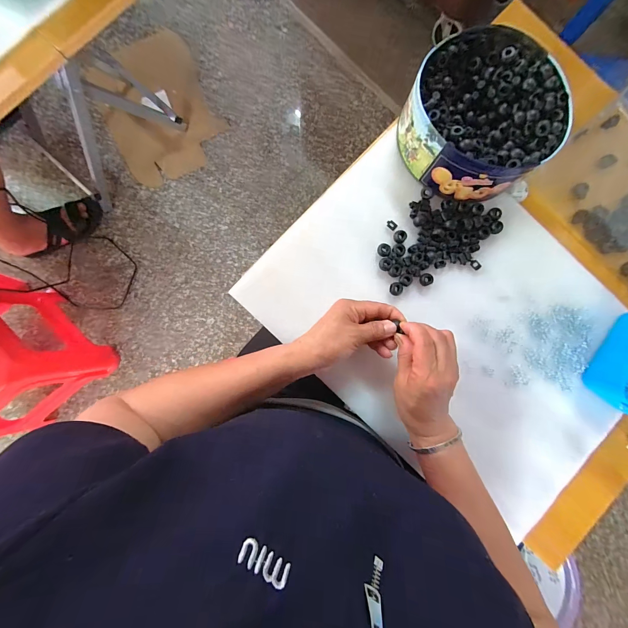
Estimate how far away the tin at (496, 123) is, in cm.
37.1
